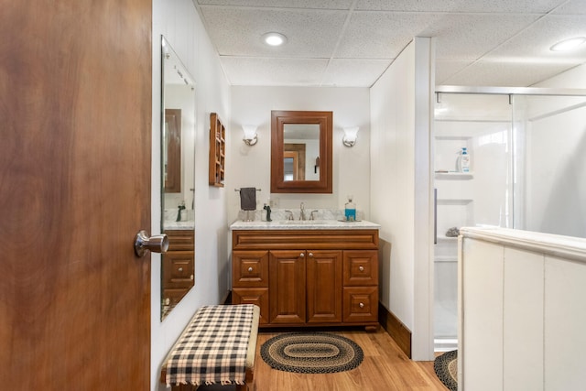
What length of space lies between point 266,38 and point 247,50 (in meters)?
0.25

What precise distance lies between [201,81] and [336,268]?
1754mm

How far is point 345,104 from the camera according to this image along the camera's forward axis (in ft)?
9.86

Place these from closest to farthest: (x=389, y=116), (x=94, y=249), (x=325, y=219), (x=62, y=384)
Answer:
(x=62, y=384)
(x=94, y=249)
(x=389, y=116)
(x=325, y=219)

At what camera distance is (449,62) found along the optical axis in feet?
7.88

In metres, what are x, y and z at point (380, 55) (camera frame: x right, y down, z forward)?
(0.71, -1.14, 2.29)

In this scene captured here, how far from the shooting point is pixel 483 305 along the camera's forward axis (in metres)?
1.12

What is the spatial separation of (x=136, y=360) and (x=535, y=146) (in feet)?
10.5

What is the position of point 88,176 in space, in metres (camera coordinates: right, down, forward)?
(-0.35, -0.03, 0.48)

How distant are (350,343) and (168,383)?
4.81 feet

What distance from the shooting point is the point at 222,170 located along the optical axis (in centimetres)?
249

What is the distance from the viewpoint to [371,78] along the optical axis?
109 inches

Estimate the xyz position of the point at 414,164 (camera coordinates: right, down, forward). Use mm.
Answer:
(866, -222, 2006)

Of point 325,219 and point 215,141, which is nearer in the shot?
point 215,141

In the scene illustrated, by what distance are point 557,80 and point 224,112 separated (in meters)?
3.14

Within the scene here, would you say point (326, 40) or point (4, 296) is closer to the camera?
point (4, 296)

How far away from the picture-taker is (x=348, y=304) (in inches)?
93.3

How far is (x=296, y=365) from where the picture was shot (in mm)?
1885

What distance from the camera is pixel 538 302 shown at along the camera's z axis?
0.88 metres

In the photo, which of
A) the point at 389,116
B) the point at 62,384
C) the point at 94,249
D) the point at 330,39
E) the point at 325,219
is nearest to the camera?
the point at 62,384

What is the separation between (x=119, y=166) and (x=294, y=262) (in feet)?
6.32

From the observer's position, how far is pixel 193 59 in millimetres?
1651

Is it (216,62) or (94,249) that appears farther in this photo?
(216,62)
